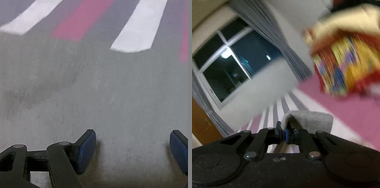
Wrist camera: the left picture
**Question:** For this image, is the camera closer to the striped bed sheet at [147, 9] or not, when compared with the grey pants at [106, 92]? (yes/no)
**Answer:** no

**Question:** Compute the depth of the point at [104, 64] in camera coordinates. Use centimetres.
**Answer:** 26.6

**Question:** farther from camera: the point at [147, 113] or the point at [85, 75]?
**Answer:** point at [85, 75]

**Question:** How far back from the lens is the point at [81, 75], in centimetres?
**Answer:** 25.1

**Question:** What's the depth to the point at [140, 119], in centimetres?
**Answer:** 21.4

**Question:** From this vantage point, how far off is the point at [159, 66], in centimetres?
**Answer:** 26.6

